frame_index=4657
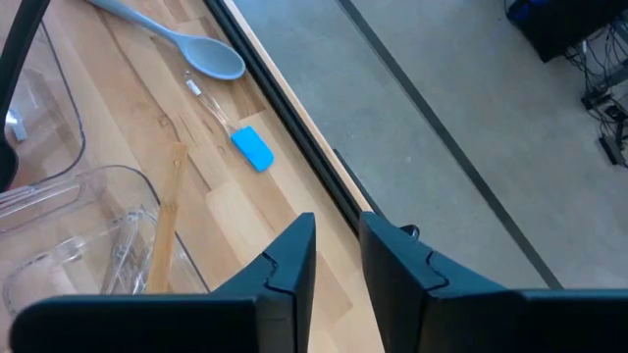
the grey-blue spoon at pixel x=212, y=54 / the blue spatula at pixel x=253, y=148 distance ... 0.14m
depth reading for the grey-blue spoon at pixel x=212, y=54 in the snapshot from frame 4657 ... 0.43m
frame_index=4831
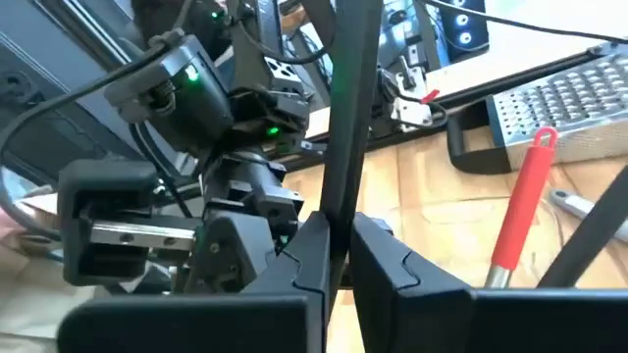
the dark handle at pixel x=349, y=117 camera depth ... 0.09m
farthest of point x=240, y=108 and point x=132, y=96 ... point x=240, y=108
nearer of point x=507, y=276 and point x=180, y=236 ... point x=180, y=236
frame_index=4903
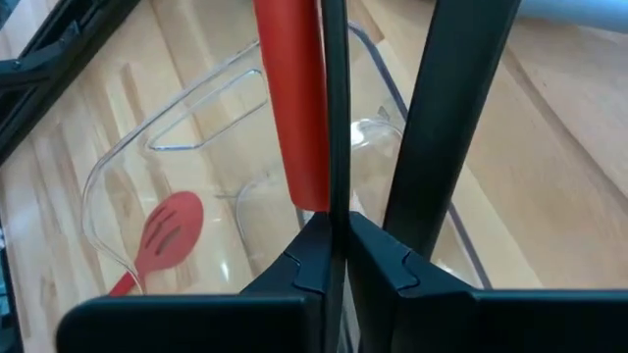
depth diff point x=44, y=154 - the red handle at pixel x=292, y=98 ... 0.30m
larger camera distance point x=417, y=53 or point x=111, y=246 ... point x=111, y=246
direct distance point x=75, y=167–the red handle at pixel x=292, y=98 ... 0.37m
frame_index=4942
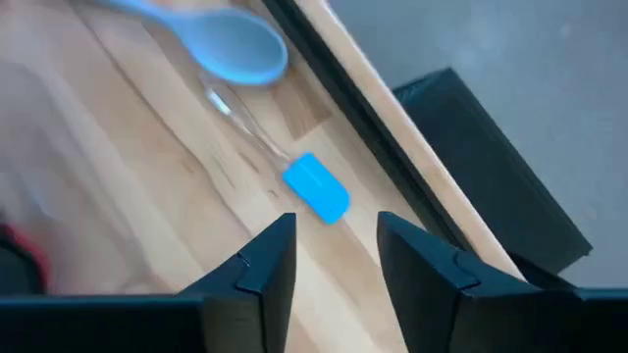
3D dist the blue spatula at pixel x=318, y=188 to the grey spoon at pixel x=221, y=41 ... 0.14m
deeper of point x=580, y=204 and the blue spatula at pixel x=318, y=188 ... point x=580, y=204
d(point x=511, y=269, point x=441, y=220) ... 0.08m
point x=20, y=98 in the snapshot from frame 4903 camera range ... 0.38m
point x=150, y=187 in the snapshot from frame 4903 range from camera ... 0.30m
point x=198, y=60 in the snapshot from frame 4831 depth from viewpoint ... 0.22m
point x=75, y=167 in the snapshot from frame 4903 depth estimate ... 0.36m
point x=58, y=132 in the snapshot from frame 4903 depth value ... 0.38m
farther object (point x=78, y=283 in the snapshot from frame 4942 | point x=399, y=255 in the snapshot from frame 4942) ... point x=78, y=283 in the snapshot from frame 4942
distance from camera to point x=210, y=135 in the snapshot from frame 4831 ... 0.23m
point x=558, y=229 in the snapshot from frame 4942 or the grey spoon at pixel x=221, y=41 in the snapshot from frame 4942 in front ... the grey spoon at pixel x=221, y=41 in the snapshot from frame 4942
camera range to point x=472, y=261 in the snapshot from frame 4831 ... 0.38m
